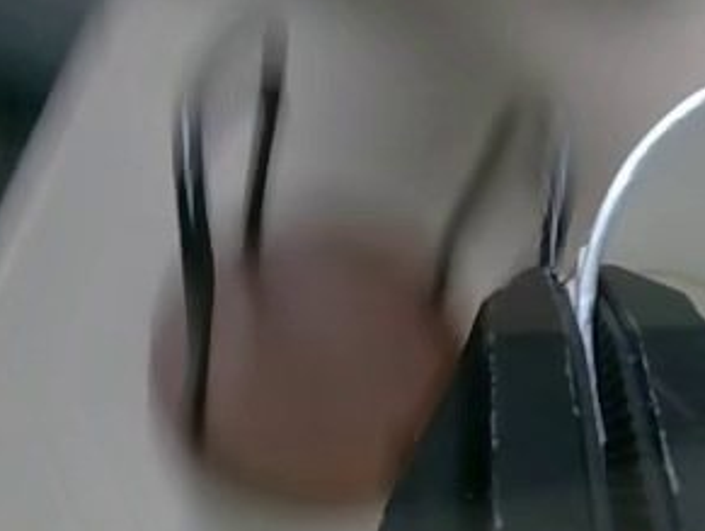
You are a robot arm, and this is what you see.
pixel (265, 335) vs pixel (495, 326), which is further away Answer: pixel (265, 335)
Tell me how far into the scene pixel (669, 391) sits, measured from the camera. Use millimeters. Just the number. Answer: 68
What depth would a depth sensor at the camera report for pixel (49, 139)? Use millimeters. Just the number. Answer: 349
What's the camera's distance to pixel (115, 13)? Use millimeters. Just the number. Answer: 374
